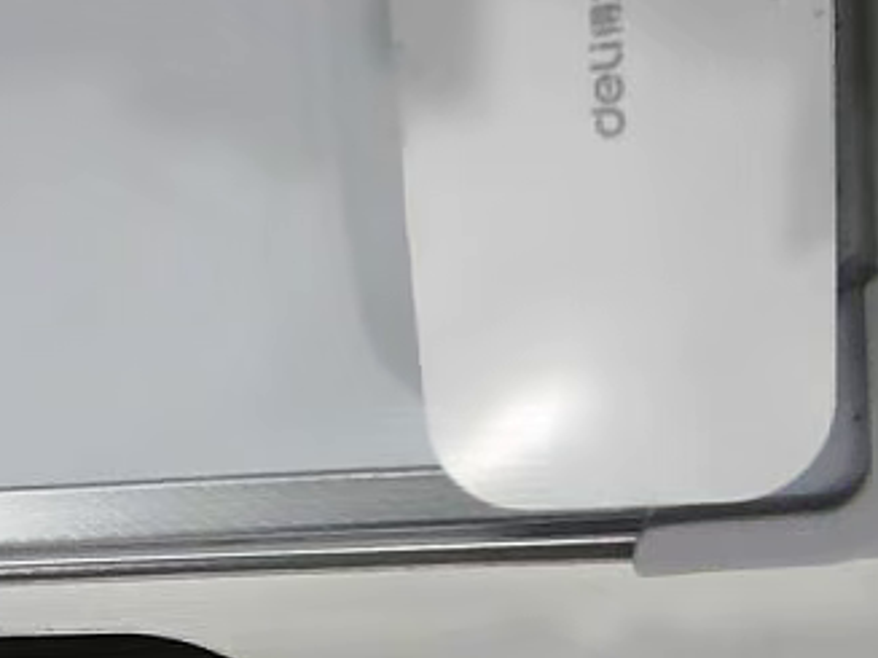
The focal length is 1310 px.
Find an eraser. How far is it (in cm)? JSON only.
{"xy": [621, 192], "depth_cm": 18.6}
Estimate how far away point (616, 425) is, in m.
0.197
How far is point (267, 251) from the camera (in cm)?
23.1
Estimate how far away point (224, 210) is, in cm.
23.1
